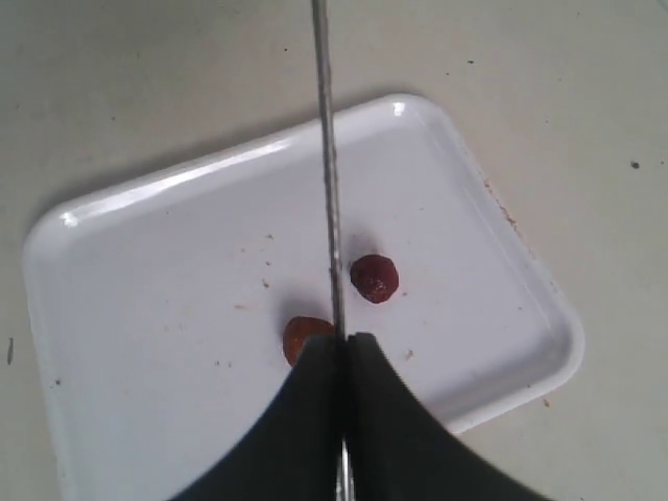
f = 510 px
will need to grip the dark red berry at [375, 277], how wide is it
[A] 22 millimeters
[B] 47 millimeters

[A]

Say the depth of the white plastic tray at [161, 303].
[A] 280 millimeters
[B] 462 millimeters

[A]

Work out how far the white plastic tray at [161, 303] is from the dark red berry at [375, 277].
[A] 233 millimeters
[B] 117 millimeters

[B]

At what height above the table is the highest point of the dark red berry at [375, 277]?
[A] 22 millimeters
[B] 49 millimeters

[A]

